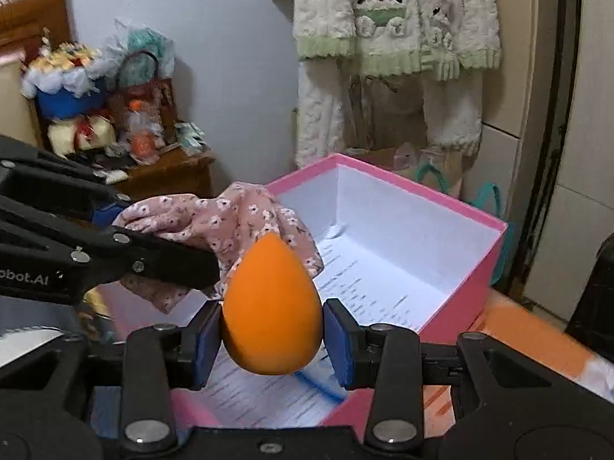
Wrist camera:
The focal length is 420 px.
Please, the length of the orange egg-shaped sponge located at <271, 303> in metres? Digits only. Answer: 0.049
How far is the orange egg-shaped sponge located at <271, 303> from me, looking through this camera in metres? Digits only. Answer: 0.134
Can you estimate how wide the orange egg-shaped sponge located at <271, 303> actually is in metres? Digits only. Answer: 0.033
